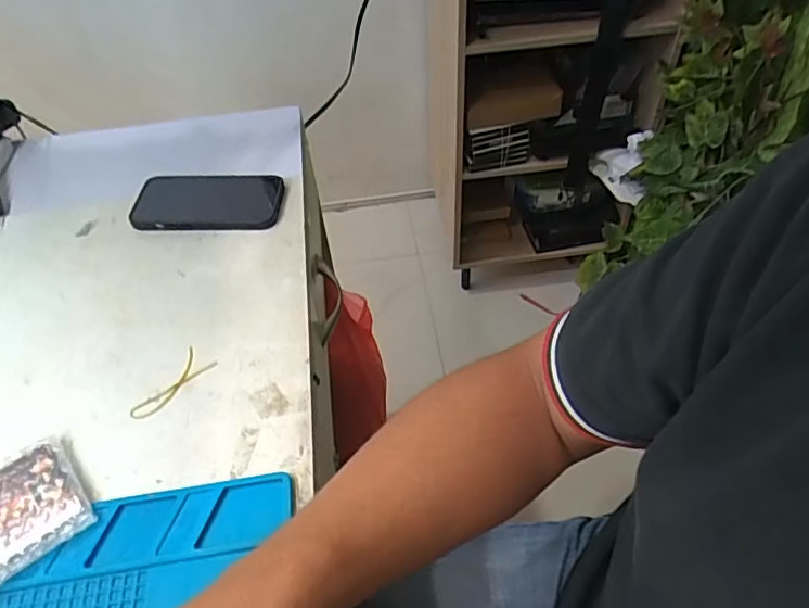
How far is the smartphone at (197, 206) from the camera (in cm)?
63.5
